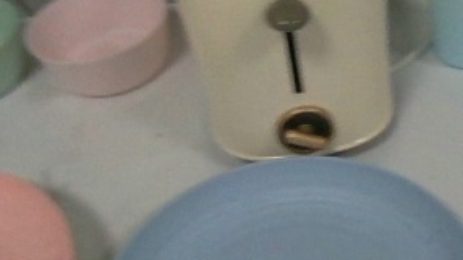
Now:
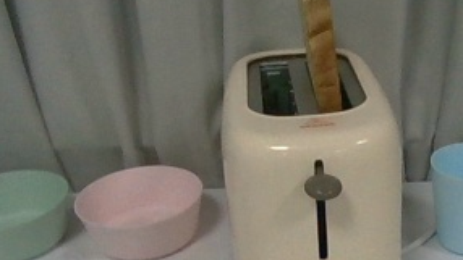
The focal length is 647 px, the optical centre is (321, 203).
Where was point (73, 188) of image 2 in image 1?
[27, 9]
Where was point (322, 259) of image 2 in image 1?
[297, 93]
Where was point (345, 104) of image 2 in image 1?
out of view
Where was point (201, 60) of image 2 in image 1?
out of view
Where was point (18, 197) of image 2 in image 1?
out of view
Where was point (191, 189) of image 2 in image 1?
[155, 8]
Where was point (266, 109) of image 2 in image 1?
out of view
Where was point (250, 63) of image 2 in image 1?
out of view
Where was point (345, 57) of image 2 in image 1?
out of view
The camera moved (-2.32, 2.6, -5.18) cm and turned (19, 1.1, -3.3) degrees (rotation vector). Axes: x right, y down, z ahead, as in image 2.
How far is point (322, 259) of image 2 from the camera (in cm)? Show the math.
Match in image 1: (297, 93)
Lens distortion: small
Without the rotation = (297, 93) rotated by (-19, -1.1, 3.3) degrees = (285, 308)
Disparity in y = 308 − 259 = 49 px
Pixels from centre = 308 − 203 = 105 px
Depth = (focal length × move down − pixels from centre × move ahead) ÷ disparity = (647 × 2.6 − 105 × (-5.18)) ÷ 49 = (1682.2 − (-543.9)) ÷ 49 = 2226.1 ÷ 49 = 45.4 cm
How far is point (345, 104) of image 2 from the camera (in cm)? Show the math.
Match in image 1: out of view, so can't triangulate
Depth ≈ 51.2 cm
